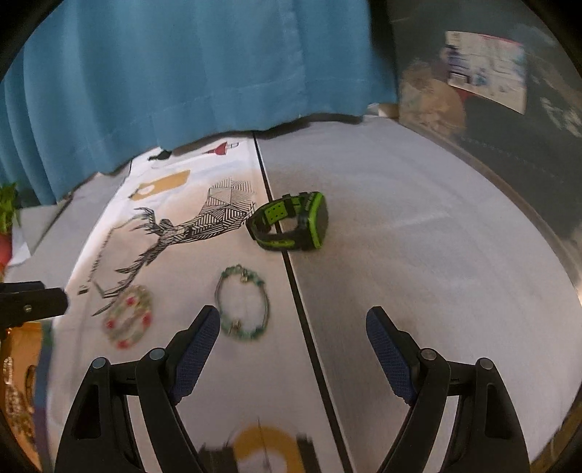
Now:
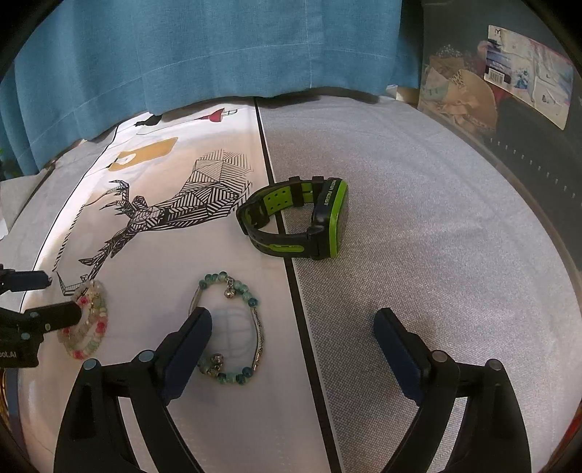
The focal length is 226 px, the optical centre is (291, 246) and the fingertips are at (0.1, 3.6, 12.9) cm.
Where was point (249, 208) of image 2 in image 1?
[254, 219]
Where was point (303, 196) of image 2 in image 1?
[294, 208]
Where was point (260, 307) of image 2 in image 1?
[266, 286]
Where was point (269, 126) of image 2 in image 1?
[267, 155]
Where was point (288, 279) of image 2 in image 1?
[285, 265]
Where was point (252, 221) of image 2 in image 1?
[258, 228]
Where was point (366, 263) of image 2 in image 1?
[345, 250]
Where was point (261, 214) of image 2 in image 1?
[264, 223]
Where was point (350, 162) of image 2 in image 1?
[333, 178]
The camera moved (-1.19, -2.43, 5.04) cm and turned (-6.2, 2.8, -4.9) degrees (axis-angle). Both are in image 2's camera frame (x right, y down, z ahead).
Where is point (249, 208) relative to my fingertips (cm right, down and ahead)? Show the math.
Same point in image 1: (254, 219)
Lens distortion: small
Without the rotation = (254, 219) rotated by (6.2, -2.8, 4.9) degrees = (245, 190)
Disparity in y = 190 - 208 = -18 px
Pixels from centre = 190 - 246 = -56 px
Depth = (focal length * move down - pixels from centre * move ahead) / disparity = (226 * (-2.43) - (-56) * 5.04) / (-18) = (-549.18 - (-282.24)) / (-18) = -266.94 / (-18) = 14.8 cm
Right of the camera = (x - centre x) * depth / focal length = (249 - 291) * 14.8 / 226 = -2.8 cm
Down from the camera = (y - centre y) * depth / focal length = (208 - 246) * 14.8 / 226 = -2.5 cm
Offset = (right, down, depth) - fingertips = (-2.8, -2.5, 14.8) - (0.1, 3.6, 12.9) = (-2.9, -6.1, 1.9) cm
Between the fingers? no
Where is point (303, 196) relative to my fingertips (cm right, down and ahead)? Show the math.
Same point in image 1: (294, 208)
Lens distortion: small
Without the rotation = (294, 208) rotated by (6.2, -2.8, 4.9) degrees = (287, 182)
Disparity in x = 287 - 303 = -16 px
Pixels from centre = 287 - 291 = -4 px
Depth = (focal length * move right - pixels from centre * move ahead) / disparity = (226 * (-1.19) - (-4) * 5.04) / (-16) = (-268.94 - (-20.16)) / (-16) = -248.78 / (-16) = 15.5 cm
Right of the camera = (x - centre x) * depth / focal length = (303 - 291) * 15.5 / 226 = 0.8 cm
Down from the camera = (y - centre y) * depth / focal length = (196 - 246) * 15.5 / 226 = -3.4 cm
Offset = (right, down, depth) - fingertips = (0.8, -3.4, 15.5) - (0.1, 3.6, 12.9) = (0.7, -7.0, 2.6) cm
Between the fingers? no
